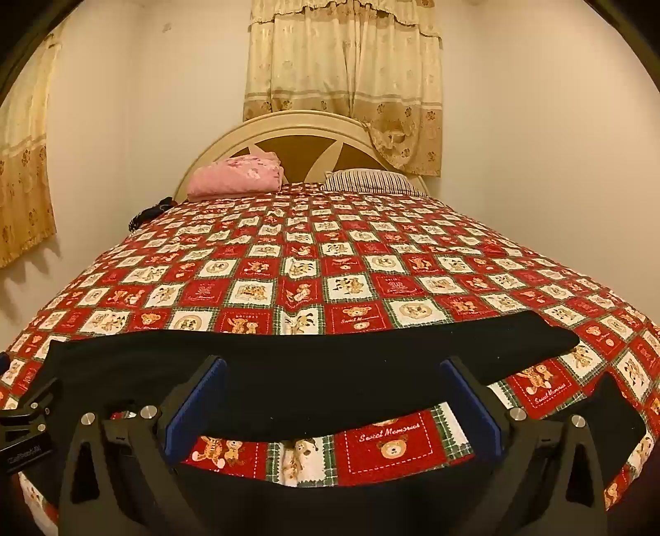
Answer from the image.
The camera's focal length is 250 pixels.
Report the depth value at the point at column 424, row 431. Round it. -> roughly 18 centimetres
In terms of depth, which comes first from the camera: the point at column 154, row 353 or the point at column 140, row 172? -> the point at column 154, row 353
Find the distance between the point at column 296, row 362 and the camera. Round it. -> roughly 26 centimetres
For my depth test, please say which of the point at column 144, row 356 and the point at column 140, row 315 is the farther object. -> the point at column 140, row 315
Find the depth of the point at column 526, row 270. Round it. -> roughly 50 centimetres
